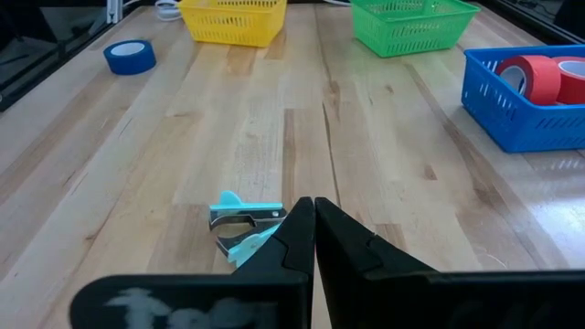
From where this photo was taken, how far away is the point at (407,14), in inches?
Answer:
19.2
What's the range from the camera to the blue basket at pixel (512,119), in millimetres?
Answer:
252
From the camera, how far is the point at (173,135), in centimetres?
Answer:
29.9
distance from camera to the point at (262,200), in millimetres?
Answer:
236
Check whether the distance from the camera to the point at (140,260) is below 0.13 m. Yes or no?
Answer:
no
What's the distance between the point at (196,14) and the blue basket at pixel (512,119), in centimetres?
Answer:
42.3
